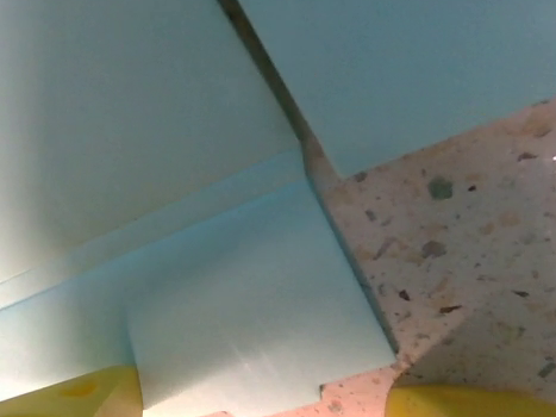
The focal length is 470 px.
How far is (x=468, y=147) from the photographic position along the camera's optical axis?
0.206ft

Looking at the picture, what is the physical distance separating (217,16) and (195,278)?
4.0 cm

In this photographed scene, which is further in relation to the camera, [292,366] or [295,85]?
[292,366]

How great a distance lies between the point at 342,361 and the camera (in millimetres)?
81

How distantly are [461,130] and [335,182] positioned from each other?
0.018 m

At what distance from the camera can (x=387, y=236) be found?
7.0cm

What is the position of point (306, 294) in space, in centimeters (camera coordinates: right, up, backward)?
(0.5, -1.4, -7.5)

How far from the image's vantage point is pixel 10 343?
0.297 ft

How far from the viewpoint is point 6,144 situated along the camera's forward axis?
0.232ft

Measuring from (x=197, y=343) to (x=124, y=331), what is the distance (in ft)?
0.046

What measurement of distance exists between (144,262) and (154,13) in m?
0.039

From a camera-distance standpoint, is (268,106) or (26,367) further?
(26,367)

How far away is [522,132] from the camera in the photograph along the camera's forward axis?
61mm

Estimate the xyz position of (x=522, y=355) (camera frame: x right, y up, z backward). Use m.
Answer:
(0.039, -0.023, -0.075)

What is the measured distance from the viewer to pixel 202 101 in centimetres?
6.4

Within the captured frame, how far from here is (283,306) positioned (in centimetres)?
7.7
